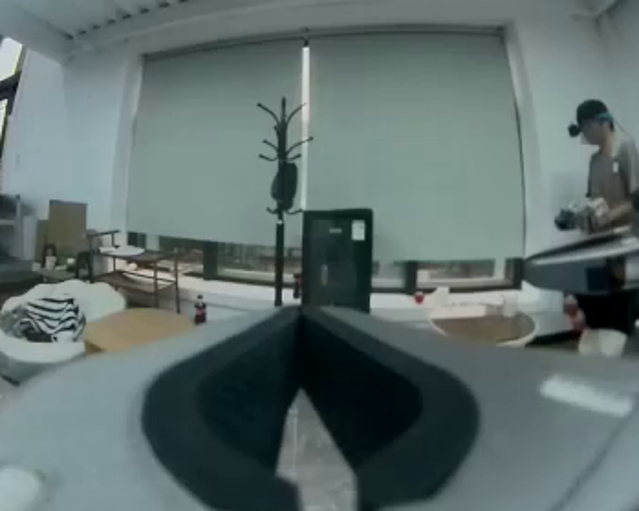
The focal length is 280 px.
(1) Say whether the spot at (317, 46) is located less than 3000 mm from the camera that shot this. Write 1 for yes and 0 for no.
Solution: 1
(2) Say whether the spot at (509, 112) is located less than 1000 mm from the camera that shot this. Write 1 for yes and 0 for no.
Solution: 0
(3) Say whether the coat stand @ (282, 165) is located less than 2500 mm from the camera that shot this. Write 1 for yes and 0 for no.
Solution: 1
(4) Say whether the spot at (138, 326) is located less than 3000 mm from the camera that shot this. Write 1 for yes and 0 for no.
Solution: 1
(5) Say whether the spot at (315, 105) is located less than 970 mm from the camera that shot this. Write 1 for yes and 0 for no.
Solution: 0
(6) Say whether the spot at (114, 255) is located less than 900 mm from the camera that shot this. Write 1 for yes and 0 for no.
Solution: 0
